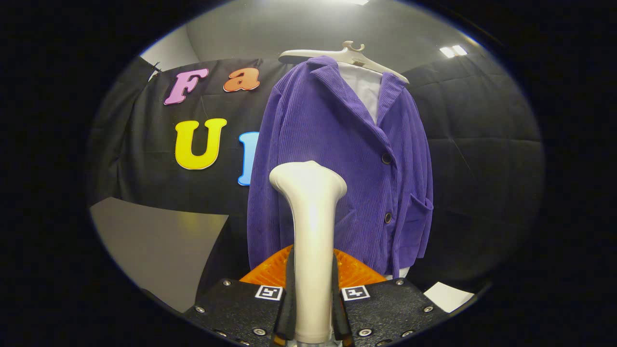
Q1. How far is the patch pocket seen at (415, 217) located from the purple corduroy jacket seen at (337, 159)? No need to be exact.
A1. 209 mm

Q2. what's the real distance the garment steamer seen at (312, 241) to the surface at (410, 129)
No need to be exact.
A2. 321 mm

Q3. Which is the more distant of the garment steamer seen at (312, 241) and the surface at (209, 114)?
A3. the surface at (209, 114)

